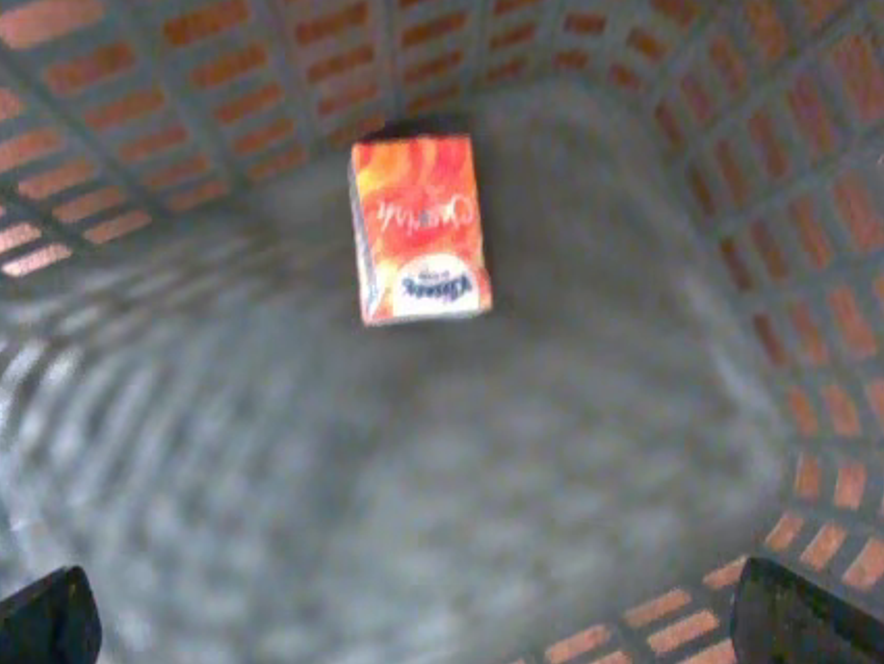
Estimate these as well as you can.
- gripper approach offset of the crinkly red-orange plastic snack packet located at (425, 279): 19 centimeters
